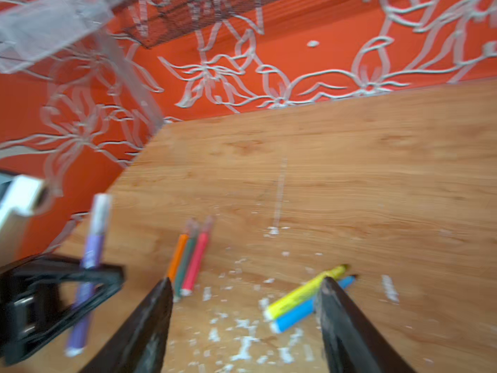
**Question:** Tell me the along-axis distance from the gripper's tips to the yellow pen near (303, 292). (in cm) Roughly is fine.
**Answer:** approximately 14 centimetres

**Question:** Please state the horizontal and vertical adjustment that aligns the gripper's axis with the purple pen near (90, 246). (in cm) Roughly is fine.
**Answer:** left: 14 centimetres, down: 9 centimetres

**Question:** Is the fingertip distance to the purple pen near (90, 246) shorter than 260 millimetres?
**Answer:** yes

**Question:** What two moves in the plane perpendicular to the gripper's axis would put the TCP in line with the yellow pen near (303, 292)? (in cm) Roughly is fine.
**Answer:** right: 8 centimetres, down: 20 centimetres

